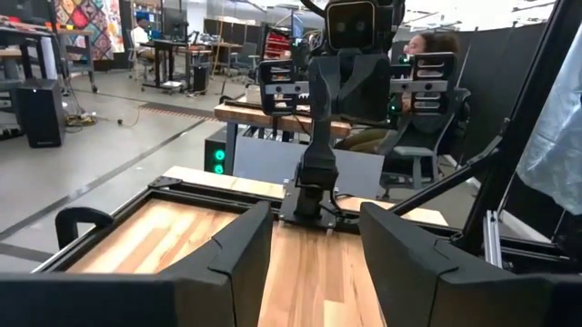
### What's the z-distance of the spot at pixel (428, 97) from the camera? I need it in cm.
27.1

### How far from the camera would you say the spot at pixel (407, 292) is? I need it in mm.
71

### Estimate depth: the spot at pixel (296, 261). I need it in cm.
55.0

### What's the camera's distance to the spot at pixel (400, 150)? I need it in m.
1.826

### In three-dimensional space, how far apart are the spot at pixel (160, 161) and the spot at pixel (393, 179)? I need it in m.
2.166

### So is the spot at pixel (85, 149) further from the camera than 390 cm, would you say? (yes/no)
no

